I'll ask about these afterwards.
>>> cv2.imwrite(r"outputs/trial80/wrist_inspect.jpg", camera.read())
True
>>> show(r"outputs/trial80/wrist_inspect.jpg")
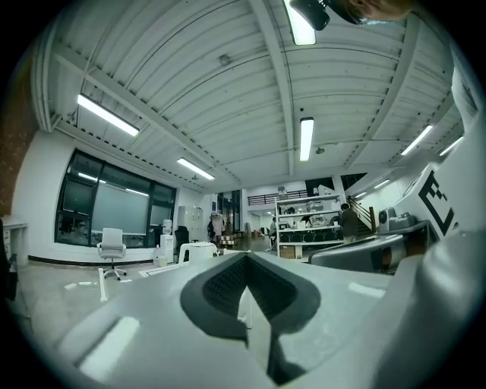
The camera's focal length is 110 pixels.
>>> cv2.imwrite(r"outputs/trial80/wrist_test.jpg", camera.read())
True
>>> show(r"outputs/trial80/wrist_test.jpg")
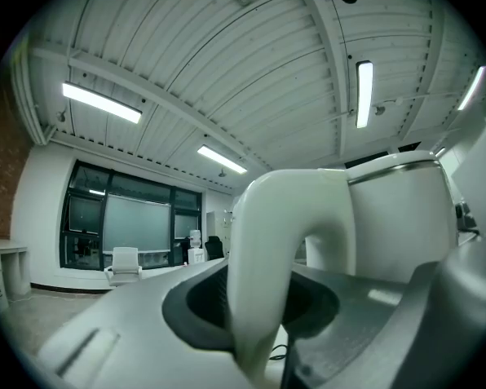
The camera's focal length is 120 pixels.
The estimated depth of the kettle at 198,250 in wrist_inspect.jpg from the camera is 0.6 meters.
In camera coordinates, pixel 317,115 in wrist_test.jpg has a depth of 1.7 meters.
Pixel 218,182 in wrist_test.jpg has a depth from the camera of 4.1 meters.
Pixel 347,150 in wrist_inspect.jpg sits 2.3 meters from the camera.
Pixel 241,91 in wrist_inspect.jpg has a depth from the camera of 1.3 meters.
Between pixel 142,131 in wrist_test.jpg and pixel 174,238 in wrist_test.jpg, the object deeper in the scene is pixel 174,238 in wrist_test.jpg.
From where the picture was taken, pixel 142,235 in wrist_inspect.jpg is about 2.7 meters away.
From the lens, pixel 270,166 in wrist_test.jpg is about 3.4 meters away.
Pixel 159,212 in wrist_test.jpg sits 2.8 meters from the camera.
